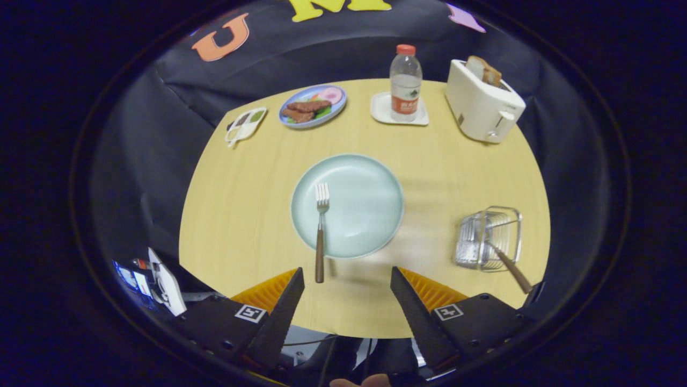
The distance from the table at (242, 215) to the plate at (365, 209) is 291 mm.
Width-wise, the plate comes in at 205 mm.
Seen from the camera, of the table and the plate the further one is the table.
